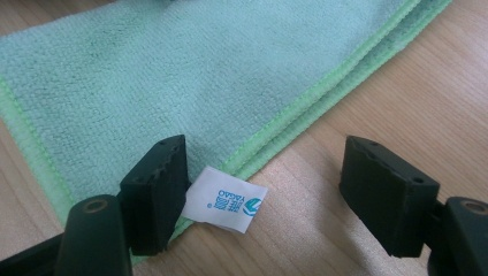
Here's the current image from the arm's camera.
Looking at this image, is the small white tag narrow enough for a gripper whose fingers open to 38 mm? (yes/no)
Yes
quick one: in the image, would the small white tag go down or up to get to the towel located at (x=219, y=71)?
Up
